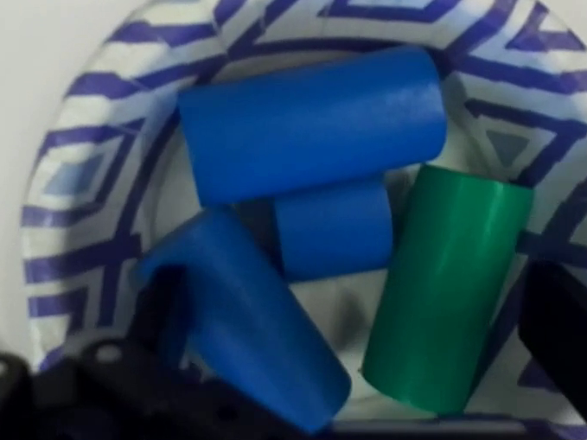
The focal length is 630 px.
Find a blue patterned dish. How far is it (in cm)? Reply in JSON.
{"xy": [89, 89], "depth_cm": 14.2}
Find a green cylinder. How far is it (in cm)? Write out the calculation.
Pixel: (451, 288)
Endpoints: (412, 406), (476, 176)
Size in the image = √((476 - 412)² + (406 - 176)²) = 239 px
Real size ≈ 6.1 cm
Distance from the camera = focal length · real size / size in the image = 630 · 6.1 / 239 = 16.1 cm
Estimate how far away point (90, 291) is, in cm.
15.5
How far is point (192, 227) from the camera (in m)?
0.155
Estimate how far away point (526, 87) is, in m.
0.154
